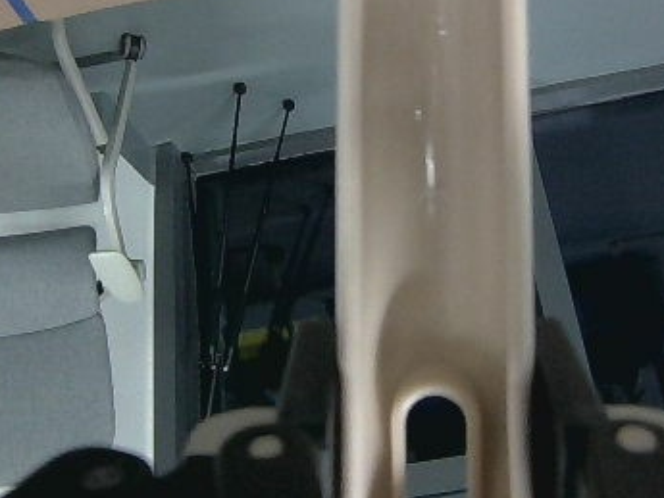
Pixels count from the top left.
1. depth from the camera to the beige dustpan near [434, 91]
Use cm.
13.8 centimeters
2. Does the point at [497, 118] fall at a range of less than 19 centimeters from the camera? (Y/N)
Y
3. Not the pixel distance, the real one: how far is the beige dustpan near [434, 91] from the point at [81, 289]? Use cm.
134.7 centimeters
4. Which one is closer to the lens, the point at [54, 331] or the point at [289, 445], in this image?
the point at [289, 445]
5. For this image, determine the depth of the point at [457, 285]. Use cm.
13.8 centimeters
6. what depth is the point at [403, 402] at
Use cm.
14.0 centimeters
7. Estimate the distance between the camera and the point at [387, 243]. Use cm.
14.0 centimeters
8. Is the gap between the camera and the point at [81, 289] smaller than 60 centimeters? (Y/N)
N
